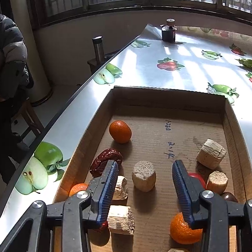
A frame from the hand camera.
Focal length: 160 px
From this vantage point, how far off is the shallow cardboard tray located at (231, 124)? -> roughly 21.6 centimeters
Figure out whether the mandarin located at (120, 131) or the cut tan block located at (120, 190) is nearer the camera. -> the cut tan block
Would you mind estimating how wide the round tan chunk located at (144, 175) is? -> roughly 2.5 centimeters
